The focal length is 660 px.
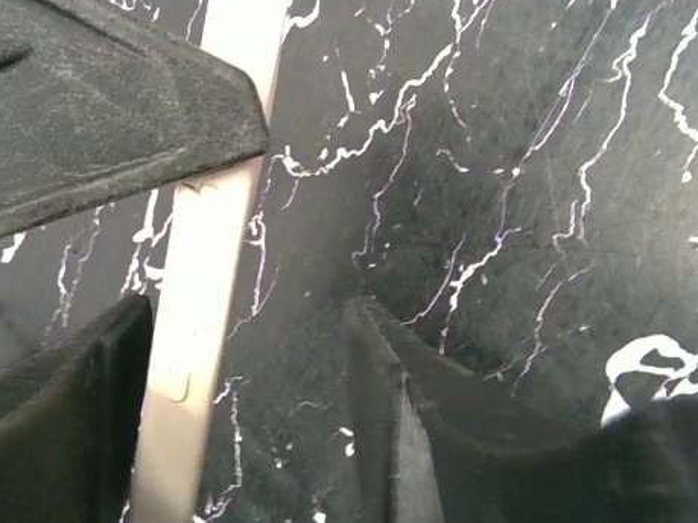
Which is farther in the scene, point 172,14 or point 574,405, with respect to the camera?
point 172,14

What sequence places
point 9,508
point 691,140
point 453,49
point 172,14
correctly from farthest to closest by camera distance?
point 172,14
point 453,49
point 691,140
point 9,508

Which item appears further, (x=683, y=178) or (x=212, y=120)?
(x=683, y=178)

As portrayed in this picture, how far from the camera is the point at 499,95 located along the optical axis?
223mm

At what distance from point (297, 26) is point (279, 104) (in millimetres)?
33

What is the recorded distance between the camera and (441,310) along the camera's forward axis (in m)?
0.227

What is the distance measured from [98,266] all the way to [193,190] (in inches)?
9.35

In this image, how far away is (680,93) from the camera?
0.196 meters

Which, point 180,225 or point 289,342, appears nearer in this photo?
point 180,225

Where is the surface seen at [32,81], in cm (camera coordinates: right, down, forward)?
(-4.4, -2.5, 8.6)

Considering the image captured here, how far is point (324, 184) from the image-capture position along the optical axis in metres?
0.254

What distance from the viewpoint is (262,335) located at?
0.263 metres

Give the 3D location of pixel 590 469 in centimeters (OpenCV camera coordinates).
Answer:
(1.5, 1.3, 4.3)

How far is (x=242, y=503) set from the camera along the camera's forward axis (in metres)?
0.261

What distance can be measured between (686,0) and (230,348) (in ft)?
0.650

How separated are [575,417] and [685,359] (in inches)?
1.34

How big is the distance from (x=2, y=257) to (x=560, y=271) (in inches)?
11.94

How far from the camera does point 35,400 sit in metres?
0.082

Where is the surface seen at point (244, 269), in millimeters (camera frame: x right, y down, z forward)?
(-44, 3, 270)

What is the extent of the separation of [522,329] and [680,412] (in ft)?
0.590

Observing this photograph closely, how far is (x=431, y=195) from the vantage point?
0.232 meters

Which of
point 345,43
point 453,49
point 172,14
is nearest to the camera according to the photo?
point 453,49

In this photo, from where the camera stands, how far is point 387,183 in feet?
0.789
